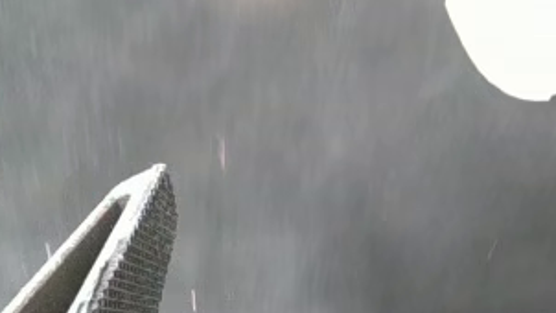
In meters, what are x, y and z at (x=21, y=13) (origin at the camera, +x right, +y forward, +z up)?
(-0.142, 0.355, 0.079)

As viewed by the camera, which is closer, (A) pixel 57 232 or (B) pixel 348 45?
(A) pixel 57 232

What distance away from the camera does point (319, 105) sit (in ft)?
0.95

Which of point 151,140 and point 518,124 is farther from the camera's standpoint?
point 151,140

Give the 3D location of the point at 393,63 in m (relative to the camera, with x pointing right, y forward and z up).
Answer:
(0.058, 0.295, 0.046)

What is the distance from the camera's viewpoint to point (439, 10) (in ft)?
1.01

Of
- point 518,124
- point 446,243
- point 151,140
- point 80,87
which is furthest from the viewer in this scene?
point 80,87

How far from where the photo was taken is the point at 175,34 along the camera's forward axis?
12.89 inches

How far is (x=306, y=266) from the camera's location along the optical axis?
9.84 inches

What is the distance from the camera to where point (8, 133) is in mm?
312

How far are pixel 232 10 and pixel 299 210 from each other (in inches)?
4.97

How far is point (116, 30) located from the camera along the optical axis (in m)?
0.34

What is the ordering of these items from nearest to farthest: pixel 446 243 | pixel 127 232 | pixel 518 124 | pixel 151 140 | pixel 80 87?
pixel 127 232 < pixel 446 243 < pixel 518 124 < pixel 151 140 < pixel 80 87

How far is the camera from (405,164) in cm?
26.6

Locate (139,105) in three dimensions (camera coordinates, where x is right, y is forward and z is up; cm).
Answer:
(-6.8, 30.7, 2.5)

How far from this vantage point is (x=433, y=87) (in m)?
0.28

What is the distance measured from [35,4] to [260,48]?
137 millimetres

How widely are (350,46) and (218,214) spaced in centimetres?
10.9

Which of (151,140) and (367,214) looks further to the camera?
(151,140)

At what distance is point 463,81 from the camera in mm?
283

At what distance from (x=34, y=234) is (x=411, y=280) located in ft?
0.56

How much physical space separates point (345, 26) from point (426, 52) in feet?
0.15

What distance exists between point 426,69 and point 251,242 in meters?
0.12
